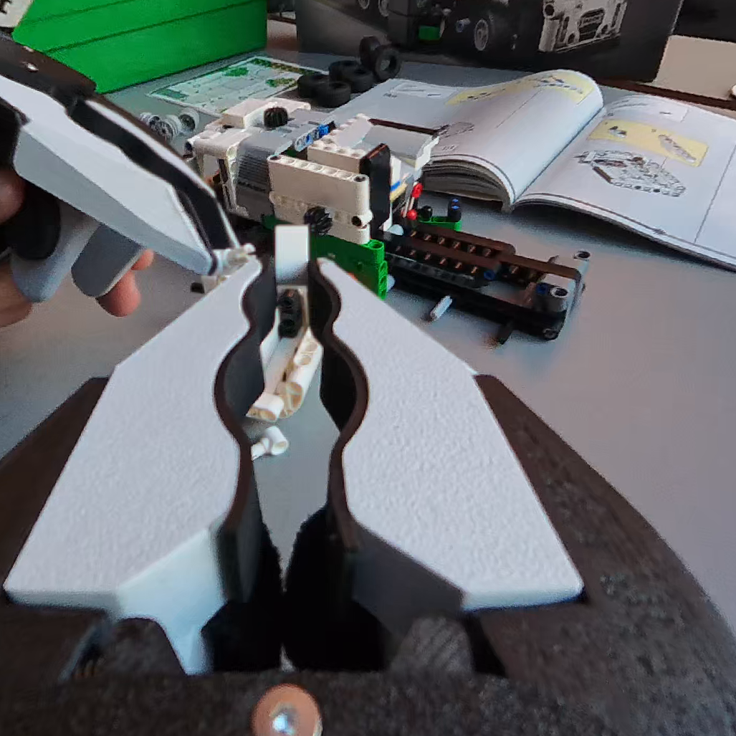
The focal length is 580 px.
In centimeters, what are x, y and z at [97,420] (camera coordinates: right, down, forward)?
(-4.1, 0.8, 8.3)

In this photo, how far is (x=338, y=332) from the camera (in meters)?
0.105

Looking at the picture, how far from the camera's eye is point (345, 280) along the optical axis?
0.120 metres

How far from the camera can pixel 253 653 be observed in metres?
0.166

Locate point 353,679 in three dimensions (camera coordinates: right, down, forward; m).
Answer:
(-0.002, 0.028, 0.055)

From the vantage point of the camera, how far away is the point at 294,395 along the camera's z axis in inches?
8.77

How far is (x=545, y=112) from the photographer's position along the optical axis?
0.397 metres

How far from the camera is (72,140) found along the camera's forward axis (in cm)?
14.8

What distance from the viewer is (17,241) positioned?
16.8 centimetres

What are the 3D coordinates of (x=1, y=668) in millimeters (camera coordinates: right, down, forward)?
(-37, 29, 55)

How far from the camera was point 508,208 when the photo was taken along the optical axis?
0.347 metres

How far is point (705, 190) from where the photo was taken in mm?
353
